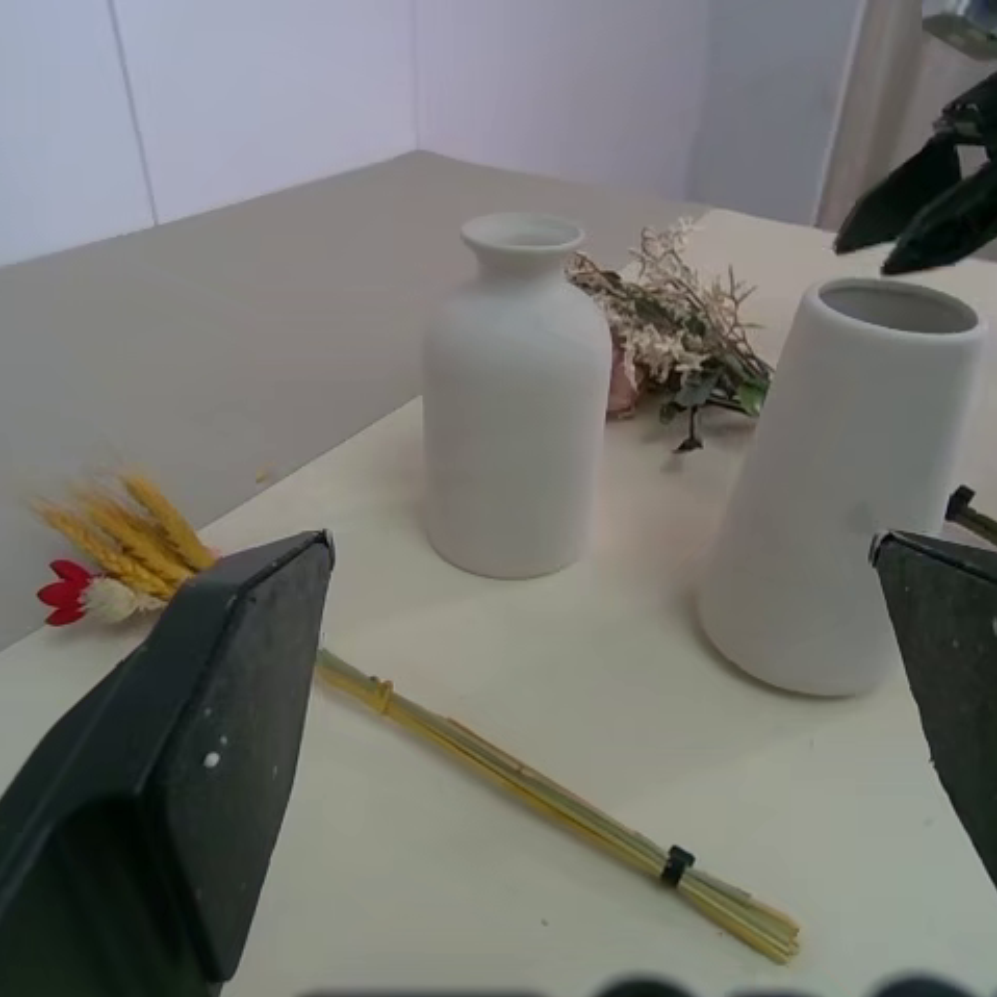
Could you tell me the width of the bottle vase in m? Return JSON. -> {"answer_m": 0.070}
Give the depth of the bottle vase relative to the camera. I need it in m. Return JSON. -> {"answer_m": 0.296}
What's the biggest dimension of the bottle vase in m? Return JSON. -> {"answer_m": 0.144}
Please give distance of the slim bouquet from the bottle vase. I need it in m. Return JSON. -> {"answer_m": 0.117}
